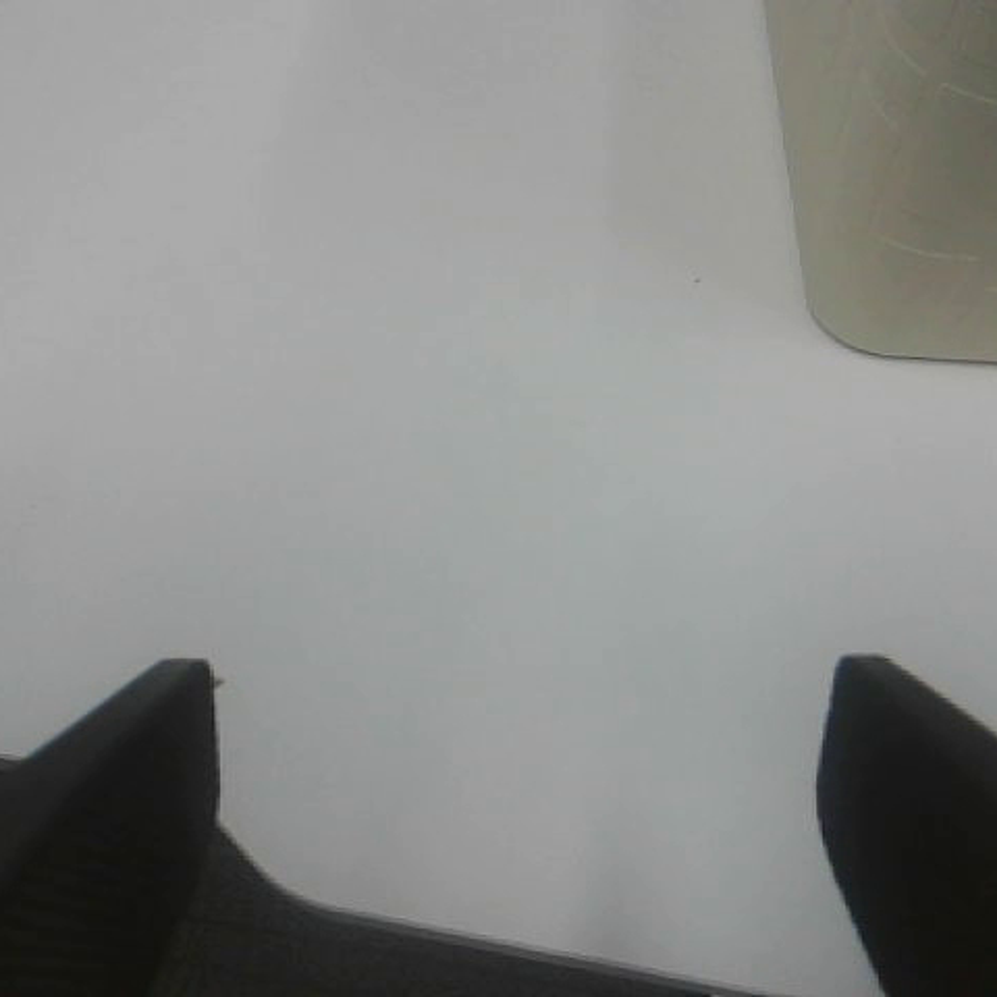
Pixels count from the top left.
Operator here: in the gripper camera, should I jog up or down to aim at the beige bin at <987, 146>?
Answer: up
Give me the side offset to the beige bin at <987, 146>, measured from the fingertips. In mm, please. Positive means left.
Answer: -145
Tell me whether the jaws would still fall short of the beige bin at <987, 146> once pushed 450 mm along their axis.
Answer: no
